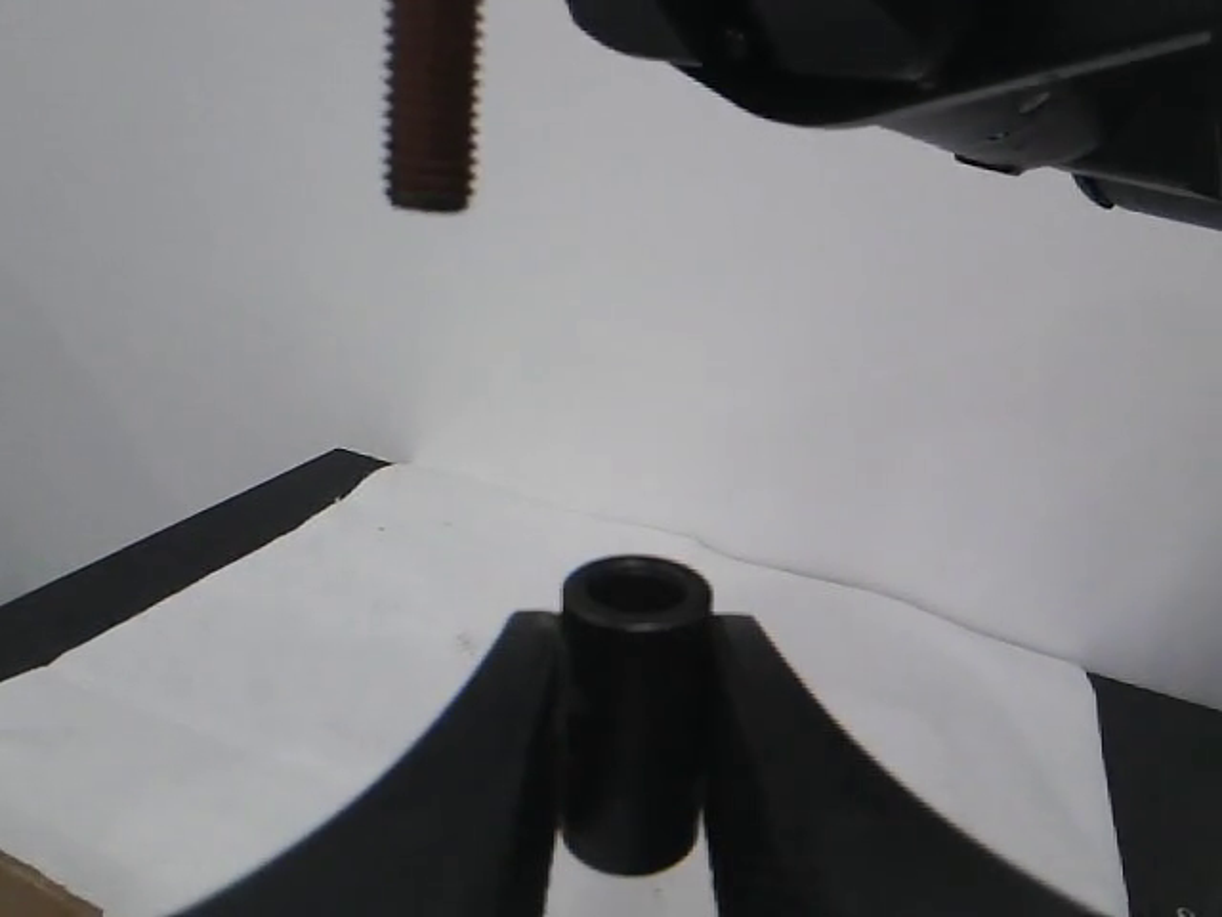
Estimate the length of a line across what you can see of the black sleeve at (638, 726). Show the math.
Real size ≈ 3.6 cm
Endpoints: (637, 556), (640, 875)
Apparent size = sqrt((640 - 637)^2 + (875 - 556)^2) = 319 px
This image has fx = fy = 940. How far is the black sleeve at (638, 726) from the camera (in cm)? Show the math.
Depth = focal length * real size / apparent size = 940 * 3.6 / 319 = 10.6 cm
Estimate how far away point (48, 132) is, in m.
0.86
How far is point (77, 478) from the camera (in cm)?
103.0
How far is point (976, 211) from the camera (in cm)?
60.7
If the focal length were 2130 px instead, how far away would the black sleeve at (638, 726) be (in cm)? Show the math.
Depth = focal length * real size / apparent size = 2130 * 3.6 / 319 = 24.0 cm
